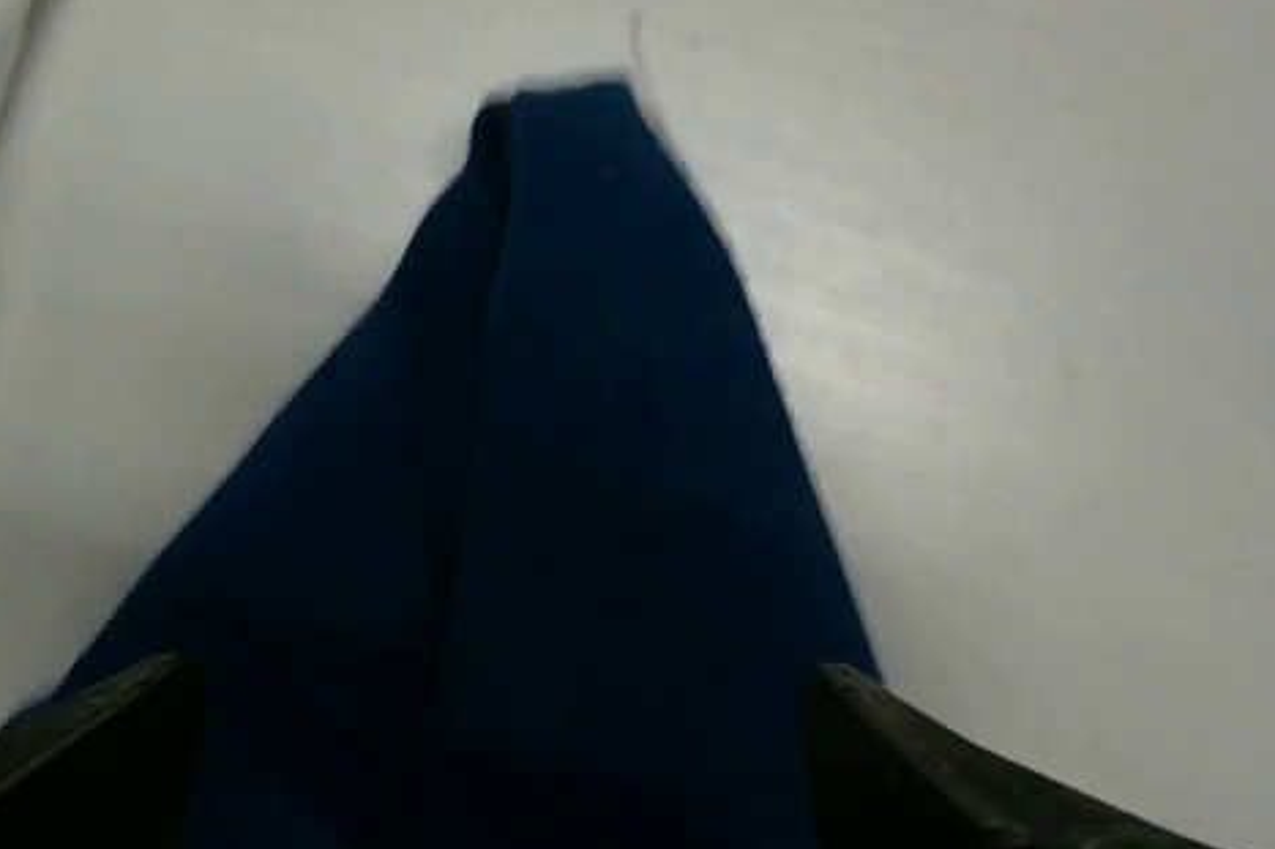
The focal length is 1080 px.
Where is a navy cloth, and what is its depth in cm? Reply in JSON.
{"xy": [509, 596], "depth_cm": 17.3}
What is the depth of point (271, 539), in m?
0.173
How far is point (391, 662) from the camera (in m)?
0.177
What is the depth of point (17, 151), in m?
0.167
